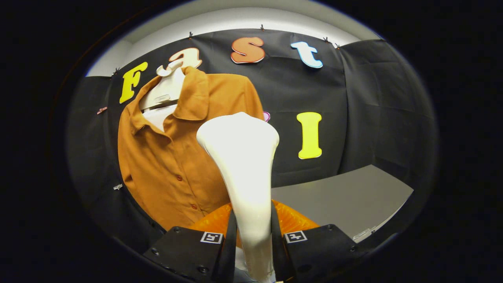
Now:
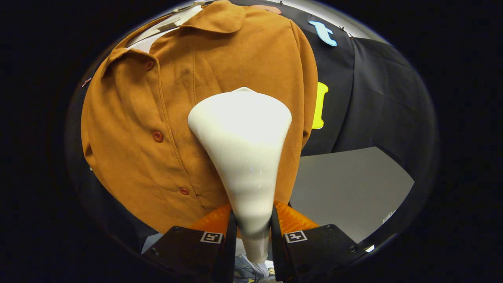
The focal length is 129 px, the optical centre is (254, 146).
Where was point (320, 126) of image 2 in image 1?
[319, 154]
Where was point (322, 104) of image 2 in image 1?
[317, 133]
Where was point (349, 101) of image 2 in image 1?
[346, 122]
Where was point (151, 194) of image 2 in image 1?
[174, 208]
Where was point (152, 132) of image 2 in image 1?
[176, 175]
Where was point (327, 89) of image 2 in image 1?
[320, 117]
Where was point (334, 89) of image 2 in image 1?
[327, 115]
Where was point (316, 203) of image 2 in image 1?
hidden
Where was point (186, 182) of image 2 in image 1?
[195, 201]
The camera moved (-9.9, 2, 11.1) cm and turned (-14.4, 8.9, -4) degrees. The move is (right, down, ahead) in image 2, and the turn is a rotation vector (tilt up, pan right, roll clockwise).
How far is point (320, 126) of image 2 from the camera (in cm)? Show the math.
Same point in image 1: (319, 154)
Lens distortion: too large to triangulate
Estimated depth ≈ 72.6 cm
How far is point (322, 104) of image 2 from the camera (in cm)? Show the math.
Same point in image 1: (317, 133)
Lens distortion: too large to triangulate
Estimated depth ≈ 64.4 cm
